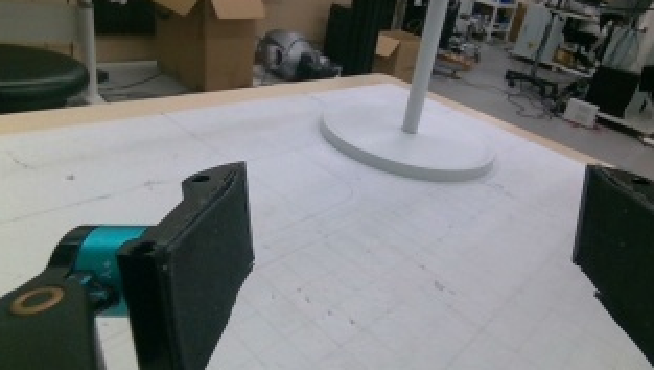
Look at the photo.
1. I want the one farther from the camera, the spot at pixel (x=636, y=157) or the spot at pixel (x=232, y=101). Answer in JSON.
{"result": "spot at pixel (x=636, y=157)"}
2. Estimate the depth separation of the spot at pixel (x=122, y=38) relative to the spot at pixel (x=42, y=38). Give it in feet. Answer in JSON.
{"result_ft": 2.0}
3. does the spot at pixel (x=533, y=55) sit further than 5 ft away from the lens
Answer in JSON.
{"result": true}
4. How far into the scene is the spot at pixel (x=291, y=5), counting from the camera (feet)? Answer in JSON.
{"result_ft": 9.9}
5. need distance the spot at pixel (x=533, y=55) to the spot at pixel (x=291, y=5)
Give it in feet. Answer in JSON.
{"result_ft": 6.9}
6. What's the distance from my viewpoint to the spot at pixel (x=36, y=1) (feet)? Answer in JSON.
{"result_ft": 5.8}
